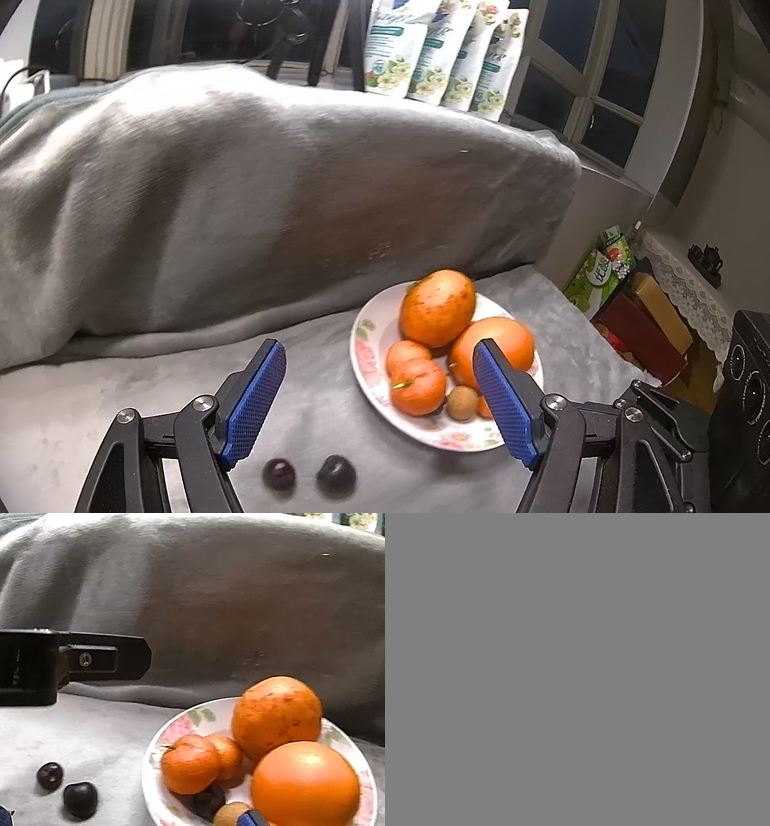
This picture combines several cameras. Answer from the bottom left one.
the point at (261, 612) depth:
26 cm
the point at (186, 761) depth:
19 cm
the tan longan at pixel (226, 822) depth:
18 cm
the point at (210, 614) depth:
27 cm
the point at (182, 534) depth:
25 cm
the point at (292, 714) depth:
21 cm
